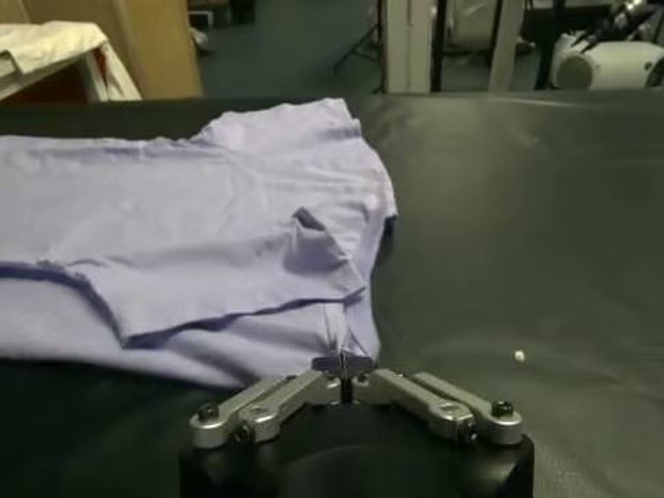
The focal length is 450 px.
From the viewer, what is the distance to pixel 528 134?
1.487ft

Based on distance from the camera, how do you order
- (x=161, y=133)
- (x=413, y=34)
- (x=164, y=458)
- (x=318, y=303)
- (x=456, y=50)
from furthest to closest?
(x=456, y=50) > (x=413, y=34) > (x=161, y=133) > (x=318, y=303) > (x=164, y=458)

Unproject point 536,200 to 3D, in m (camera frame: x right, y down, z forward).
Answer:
(0.165, -0.039, 0.365)

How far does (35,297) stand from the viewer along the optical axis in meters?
0.310

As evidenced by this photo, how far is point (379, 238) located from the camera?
33.2cm

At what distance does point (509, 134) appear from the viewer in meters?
0.456

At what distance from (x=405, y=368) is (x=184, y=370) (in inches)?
4.91

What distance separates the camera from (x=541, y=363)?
245mm

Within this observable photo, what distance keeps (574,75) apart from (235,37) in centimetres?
291.5

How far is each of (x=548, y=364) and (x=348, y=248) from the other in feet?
0.476

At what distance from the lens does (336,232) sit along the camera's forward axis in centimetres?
34.0

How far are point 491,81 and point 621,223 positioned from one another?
1.225 metres

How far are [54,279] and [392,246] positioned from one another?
253 mm

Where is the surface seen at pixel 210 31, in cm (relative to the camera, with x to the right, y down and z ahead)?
(-119.0, -211.5, 433.4)

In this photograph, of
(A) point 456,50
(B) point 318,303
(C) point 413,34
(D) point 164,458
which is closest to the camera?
(D) point 164,458

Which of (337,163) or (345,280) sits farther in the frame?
(337,163)

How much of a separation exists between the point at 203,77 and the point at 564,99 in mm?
3181

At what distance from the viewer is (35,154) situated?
0.502m

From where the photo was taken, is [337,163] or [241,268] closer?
[241,268]

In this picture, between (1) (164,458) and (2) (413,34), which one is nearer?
(1) (164,458)

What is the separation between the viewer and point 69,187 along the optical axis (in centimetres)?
43.5

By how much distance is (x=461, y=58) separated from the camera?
3043mm

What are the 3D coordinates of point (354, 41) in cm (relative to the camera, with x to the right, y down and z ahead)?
(18.6, -170.0, 368.3)
